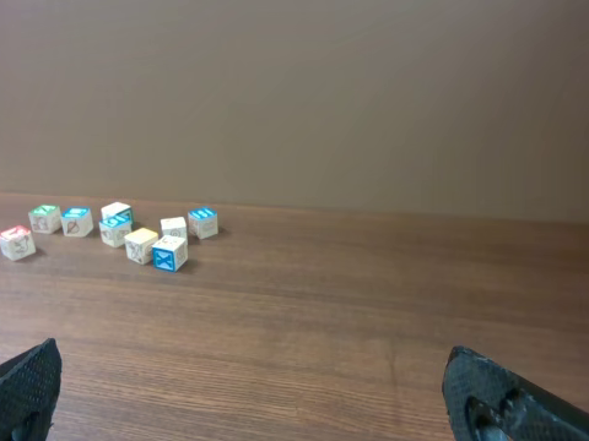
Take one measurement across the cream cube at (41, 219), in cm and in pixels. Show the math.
Physical span ≈ 3.9 cm
Edge pixels: (30, 219), (60, 219)
Span in pixels = 60 - 30 = 30 px
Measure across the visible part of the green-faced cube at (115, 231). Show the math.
Physical span ≈ 4.2 cm
Edge pixels: (115, 214), (115, 246)
Span in pixels = 246 - 214 = 32 px
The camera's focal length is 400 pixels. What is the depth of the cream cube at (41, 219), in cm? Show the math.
Depth = focal length · physical span / span in pixels = 400 · 3.9 / 30 = 52.0 cm
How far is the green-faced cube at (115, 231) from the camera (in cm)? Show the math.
Depth = focal length · physical span / span in pixels = 400 · 4.2 / 32 = 52.5 cm
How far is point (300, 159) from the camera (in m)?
0.599
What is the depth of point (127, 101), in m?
0.598
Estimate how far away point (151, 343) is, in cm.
35.8
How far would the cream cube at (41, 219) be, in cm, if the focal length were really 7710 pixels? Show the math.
Depth = focal length · physical span / span in pixels = 7710 · 3.9 / 30 = 1002.3 cm
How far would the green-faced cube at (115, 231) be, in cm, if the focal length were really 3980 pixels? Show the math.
Depth = focal length · physical span / span in pixels = 3980 · 4.2 / 32 = 522.4 cm
